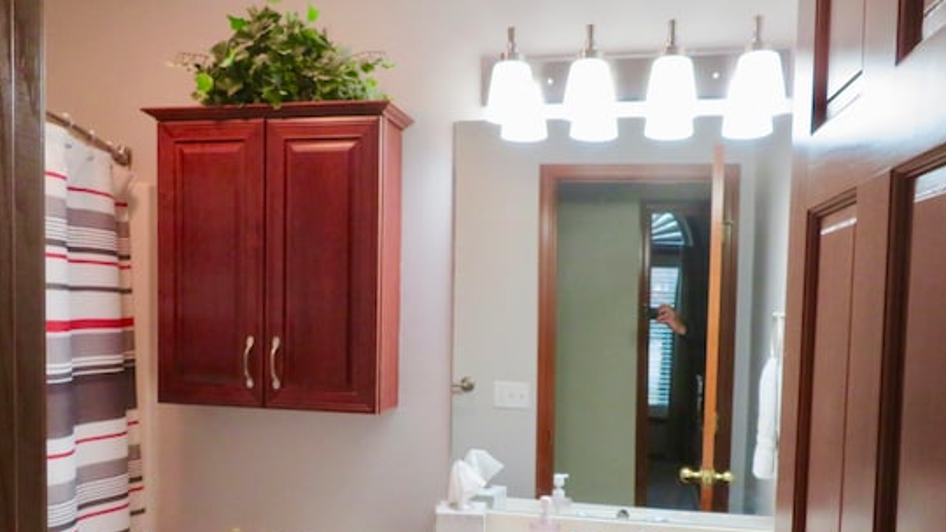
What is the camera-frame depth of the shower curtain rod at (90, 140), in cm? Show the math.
Opposite edges: (45, 115), (132, 161)
True size across the view ≈ 25.0 cm
Apparent size = √((132 − 45)² + (161 − 115)²) = 98 px
Focal length ≈ 780 px
Distance from the camera = focal length × true size / apparent size = 780 × 25.0 / 98 = 199.0 cm
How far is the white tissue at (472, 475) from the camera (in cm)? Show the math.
Opposite edges: (471, 449), (471, 505)
True size across the view ≈ 14.2 cm
Apparent size = 505 − 449 = 56 px
Distance from the camera = focal length × true size / apparent size = 780 × 14.2 / 56 = 197.8 cm
